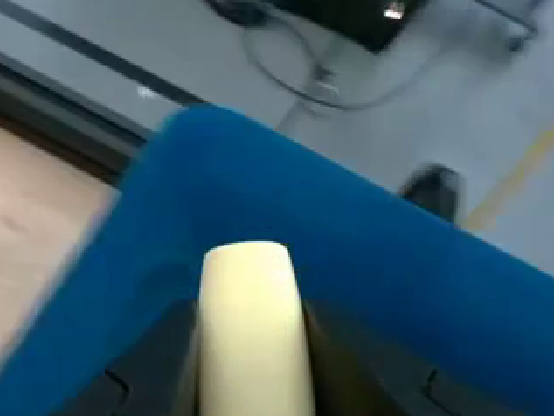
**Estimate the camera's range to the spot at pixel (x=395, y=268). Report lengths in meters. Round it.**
0.18 m

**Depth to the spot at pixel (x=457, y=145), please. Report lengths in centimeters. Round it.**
205 cm

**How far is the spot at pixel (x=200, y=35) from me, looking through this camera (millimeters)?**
1855 mm

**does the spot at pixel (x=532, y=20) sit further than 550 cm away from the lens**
no

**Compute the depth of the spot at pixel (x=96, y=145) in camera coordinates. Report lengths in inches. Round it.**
8 in

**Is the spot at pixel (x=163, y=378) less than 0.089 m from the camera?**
yes

